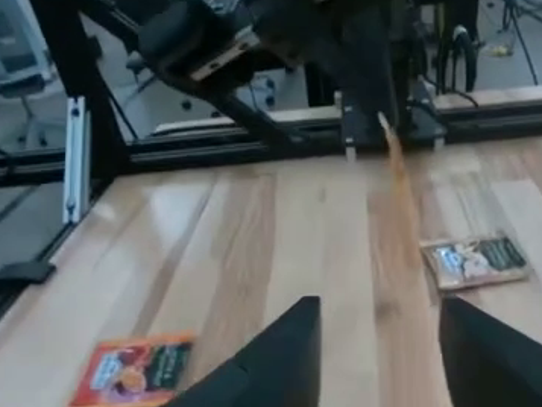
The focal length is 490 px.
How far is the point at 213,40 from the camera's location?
266 millimetres

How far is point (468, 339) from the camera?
82 mm

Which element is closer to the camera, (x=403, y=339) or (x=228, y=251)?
(x=403, y=339)

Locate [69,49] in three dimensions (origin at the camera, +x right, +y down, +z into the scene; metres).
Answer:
(-0.224, -0.172, 0.596)

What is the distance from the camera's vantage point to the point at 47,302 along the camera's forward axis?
45.5 centimetres

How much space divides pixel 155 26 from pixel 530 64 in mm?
3393

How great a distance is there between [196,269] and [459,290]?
23.1 cm

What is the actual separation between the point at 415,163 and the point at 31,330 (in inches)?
16.46

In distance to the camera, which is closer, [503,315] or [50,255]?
[503,315]

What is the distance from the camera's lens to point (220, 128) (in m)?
0.707

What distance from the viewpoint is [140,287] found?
0.450 m

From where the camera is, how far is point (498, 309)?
34.3 cm

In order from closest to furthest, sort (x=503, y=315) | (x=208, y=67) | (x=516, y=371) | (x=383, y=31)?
1. (x=516, y=371)
2. (x=383, y=31)
3. (x=208, y=67)
4. (x=503, y=315)

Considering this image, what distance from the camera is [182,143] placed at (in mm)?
688

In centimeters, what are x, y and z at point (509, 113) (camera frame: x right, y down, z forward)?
(30.5, -11.6, 60.3)

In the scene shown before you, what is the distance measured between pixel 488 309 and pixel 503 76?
2.978 m

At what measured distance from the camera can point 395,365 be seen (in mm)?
318

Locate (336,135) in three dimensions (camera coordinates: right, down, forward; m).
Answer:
(0.083, -0.084, 0.619)

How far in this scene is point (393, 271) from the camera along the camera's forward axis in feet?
1.326

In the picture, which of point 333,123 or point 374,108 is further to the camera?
point 333,123

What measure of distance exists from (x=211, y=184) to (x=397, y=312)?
0.314m

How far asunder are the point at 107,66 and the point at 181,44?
1.308 feet

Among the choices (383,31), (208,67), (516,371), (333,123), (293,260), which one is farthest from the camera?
(333,123)
